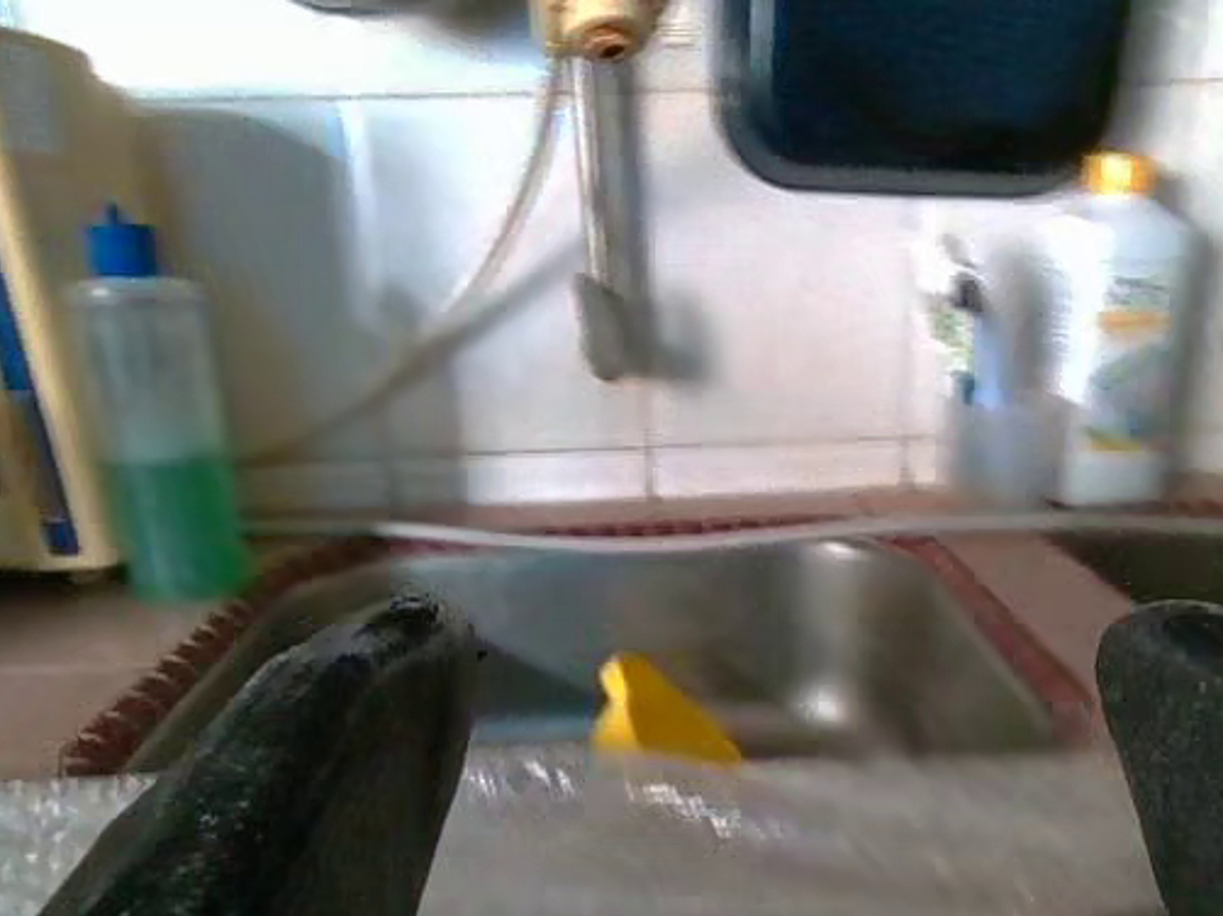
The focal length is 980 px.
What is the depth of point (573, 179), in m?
0.65
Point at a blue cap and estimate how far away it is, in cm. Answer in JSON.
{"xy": [125, 249], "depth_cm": 48.5}
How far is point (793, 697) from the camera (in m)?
0.67
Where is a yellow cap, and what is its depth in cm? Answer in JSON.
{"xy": [1117, 171], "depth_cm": 61.9}
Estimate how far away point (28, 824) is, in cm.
31.4
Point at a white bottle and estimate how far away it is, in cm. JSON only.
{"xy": [1121, 257], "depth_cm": 60.9}
